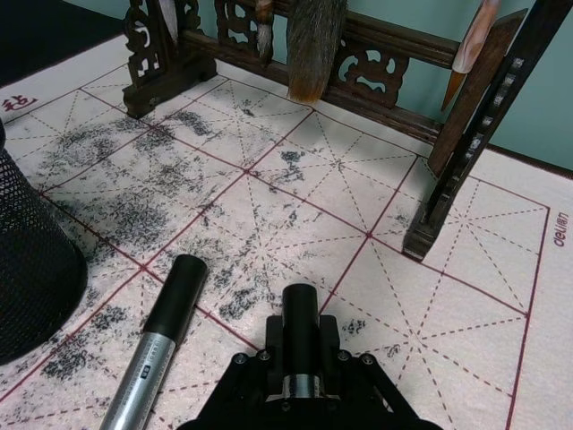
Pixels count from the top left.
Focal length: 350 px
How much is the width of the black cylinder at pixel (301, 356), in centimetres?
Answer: 1.5cm wide.
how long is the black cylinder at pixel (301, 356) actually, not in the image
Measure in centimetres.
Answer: 3.8cm end to end.
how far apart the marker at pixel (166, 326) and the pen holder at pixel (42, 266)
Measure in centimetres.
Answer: About 6.4cm apart.
